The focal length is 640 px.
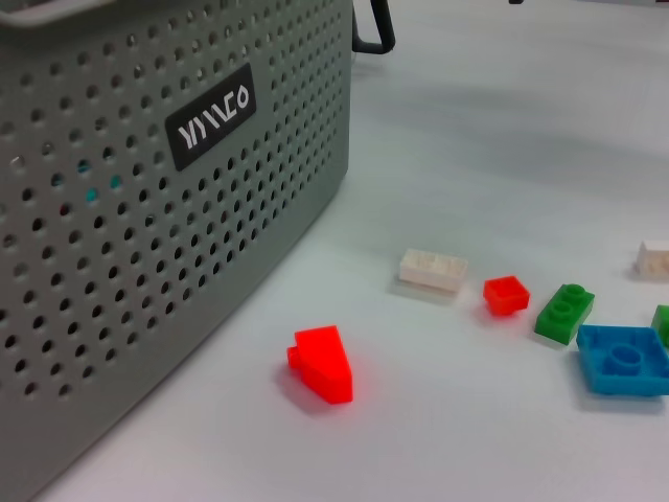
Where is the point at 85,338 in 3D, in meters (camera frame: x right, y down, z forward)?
(-0.082, 0.028, 0.216)

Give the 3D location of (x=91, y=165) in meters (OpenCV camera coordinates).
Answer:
(-0.074, -0.028, 0.200)

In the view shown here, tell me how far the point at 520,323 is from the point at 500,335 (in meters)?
0.013

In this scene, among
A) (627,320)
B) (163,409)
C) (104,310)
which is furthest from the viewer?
(627,320)

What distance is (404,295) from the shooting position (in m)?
0.318

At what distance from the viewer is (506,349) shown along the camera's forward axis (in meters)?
0.284

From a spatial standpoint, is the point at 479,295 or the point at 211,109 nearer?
the point at 211,109

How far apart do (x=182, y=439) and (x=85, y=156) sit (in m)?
0.116

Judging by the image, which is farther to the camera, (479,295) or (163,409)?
(479,295)

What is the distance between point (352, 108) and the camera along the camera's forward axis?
1.711 feet

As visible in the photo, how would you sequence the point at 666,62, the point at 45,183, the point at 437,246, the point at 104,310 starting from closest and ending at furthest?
the point at 45,183, the point at 104,310, the point at 437,246, the point at 666,62

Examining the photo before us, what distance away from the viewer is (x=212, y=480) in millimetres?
233

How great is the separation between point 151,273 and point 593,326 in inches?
7.27

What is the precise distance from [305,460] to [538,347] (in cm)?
11.7

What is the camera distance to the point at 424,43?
2.167ft

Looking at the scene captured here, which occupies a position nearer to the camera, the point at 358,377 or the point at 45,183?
the point at 45,183

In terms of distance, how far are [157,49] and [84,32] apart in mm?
32

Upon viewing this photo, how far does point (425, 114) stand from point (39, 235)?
369 millimetres

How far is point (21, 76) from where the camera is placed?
0.172 m

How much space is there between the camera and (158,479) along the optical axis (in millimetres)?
234

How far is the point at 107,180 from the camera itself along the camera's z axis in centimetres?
20.7

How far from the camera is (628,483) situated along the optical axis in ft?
0.744

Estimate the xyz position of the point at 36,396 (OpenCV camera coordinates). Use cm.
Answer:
(-9.3, 4.5, 20.5)
